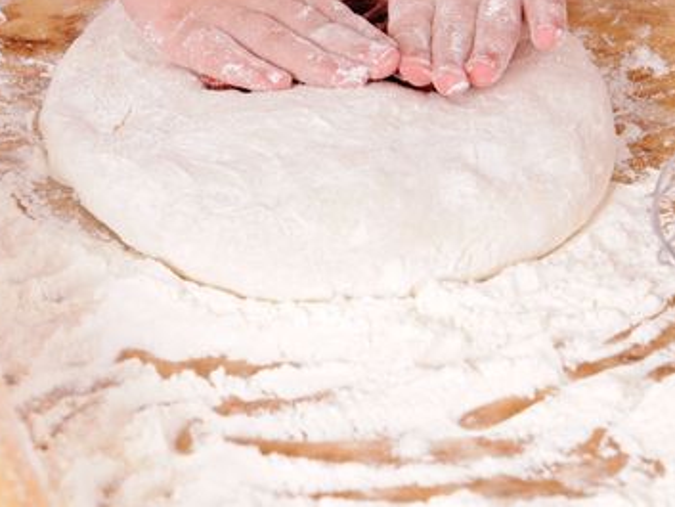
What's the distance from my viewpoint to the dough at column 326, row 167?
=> 0.94 meters, roughly.
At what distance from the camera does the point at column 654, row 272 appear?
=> 0.93 meters, roughly.
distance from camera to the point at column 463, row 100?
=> About 0.98 meters from the camera.
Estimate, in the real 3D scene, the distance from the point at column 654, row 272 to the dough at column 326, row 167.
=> Close to 0.17 meters.
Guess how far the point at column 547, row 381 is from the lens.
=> 0.87 meters.
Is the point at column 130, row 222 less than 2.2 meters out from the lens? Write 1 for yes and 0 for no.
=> 1
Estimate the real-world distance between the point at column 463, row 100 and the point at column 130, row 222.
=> I'd say 0.18 meters.
